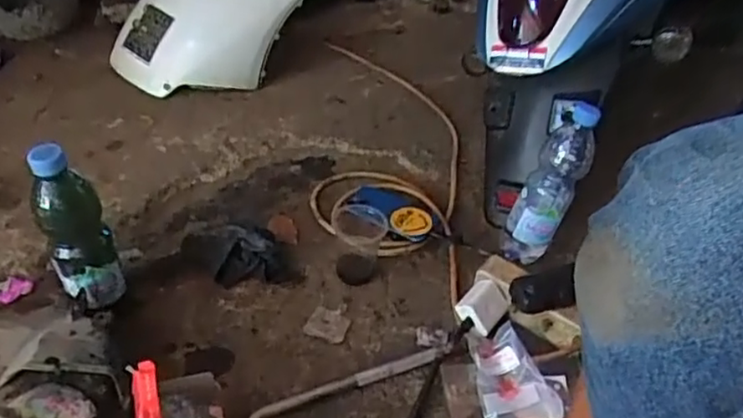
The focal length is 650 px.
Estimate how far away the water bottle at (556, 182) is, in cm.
87.6
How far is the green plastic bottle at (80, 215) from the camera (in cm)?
69.8
